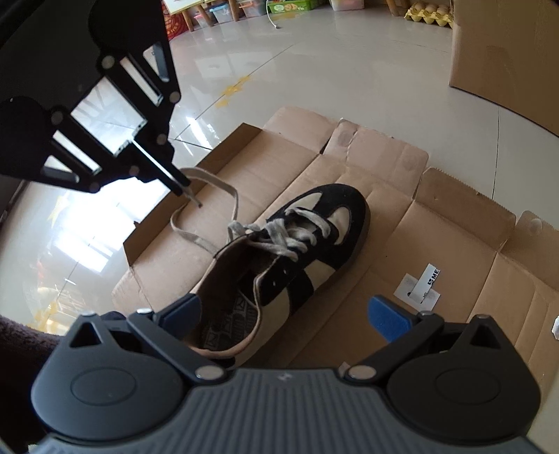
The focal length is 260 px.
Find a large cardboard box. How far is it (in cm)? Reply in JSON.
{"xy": [498, 265], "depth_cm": 23.1}
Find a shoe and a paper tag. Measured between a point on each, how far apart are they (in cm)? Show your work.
Shoe: at (270, 268), depth ~ 19.8 cm
Paper tag: at (408, 283), depth ~ 25.7 cm
Gap across the image ~ 14.6 cm
Depth gap = 25.7 - 19.8 = 5.9 cm
Straight-line distance = sqrt(gap across the image**2 + depth gap**2) = sqrt(14.6**2 + 5.9**2) = 15.7 cm
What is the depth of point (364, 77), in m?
0.47
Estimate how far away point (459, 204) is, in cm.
24.5
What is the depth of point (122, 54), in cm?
9.4
